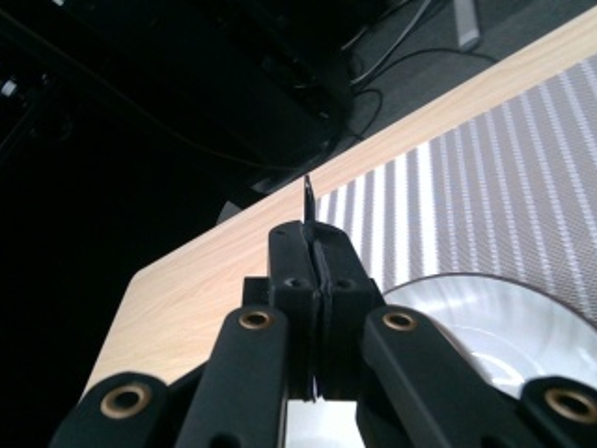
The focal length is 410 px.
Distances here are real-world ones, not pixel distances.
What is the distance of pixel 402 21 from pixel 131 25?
4.107ft

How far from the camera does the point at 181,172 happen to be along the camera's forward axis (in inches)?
62.23

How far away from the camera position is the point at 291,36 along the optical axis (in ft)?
5.26

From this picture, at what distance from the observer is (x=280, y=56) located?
1614 millimetres

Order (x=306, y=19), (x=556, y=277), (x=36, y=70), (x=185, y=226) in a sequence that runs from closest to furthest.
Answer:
(x=556, y=277) → (x=36, y=70) → (x=185, y=226) → (x=306, y=19)

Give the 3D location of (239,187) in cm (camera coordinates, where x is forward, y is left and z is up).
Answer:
(165.7, 24.4, 14.9)

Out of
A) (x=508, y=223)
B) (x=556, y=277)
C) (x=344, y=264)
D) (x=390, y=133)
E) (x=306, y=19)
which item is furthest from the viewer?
(x=306, y=19)

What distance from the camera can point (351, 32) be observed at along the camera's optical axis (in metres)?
2.13

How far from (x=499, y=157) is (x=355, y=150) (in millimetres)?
165

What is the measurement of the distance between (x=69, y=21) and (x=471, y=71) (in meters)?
1.34

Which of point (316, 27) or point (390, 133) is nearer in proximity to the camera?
point (390, 133)

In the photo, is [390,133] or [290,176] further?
[290,176]

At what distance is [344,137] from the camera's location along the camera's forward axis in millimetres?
1728

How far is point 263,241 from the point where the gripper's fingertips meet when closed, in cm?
36.8

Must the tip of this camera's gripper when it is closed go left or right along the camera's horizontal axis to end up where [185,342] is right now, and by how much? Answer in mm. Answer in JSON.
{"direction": "left", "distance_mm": 139}

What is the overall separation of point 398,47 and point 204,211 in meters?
1.12

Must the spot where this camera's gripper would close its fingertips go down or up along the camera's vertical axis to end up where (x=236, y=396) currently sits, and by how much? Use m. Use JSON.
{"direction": "down", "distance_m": 0.017}

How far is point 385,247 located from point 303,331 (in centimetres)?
26.2

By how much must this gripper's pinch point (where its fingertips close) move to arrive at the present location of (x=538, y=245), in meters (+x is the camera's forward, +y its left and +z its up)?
(0.135, -0.140, -0.006)

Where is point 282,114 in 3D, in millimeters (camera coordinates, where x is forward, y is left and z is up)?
(1568, 64, 421)

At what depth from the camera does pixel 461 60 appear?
4.837ft

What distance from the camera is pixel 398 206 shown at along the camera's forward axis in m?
0.35

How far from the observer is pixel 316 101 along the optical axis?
173.2cm

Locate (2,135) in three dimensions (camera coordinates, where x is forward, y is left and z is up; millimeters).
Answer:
(1144, 893, 268)

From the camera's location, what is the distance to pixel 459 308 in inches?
9.46

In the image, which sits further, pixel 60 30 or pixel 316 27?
pixel 316 27

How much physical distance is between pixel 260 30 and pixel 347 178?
1319mm
